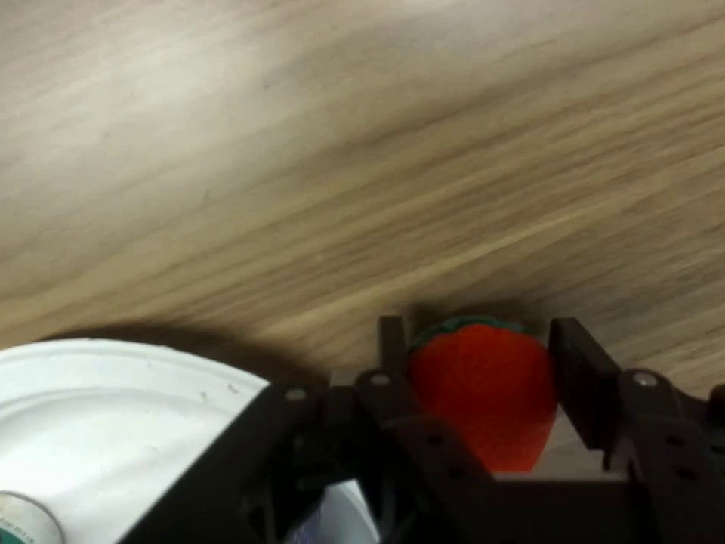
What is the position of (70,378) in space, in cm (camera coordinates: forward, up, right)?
(17.3, -3.3, -9.0)

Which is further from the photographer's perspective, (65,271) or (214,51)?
(65,271)

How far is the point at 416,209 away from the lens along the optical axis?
0.17m

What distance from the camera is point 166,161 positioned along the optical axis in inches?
6.82

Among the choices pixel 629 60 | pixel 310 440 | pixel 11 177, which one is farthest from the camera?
pixel 11 177

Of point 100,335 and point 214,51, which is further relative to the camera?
point 100,335

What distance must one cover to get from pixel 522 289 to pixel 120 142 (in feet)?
0.44

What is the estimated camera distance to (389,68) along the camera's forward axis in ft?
0.53

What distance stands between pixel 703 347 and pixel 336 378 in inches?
4.79

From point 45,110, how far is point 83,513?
146 mm

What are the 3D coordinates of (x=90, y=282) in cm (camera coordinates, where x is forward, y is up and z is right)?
(18.7, -0.3, -9.0)

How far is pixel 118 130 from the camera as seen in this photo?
0.17 metres

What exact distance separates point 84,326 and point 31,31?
3.64 inches

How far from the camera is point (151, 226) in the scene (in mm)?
180

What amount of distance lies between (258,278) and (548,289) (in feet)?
0.31

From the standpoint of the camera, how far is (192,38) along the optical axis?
0.16 meters

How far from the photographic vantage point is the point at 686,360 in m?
0.18

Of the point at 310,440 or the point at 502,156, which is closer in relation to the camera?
the point at 310,440

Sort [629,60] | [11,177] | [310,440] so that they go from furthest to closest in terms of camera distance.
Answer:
[11,177] > [629,60] > [310,440]

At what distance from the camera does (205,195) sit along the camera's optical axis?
0.17m

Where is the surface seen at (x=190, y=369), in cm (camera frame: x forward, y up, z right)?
(16.8, -2.9, -5.2)

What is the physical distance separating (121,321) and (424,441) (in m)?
0.13

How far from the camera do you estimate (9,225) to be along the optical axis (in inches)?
7.21
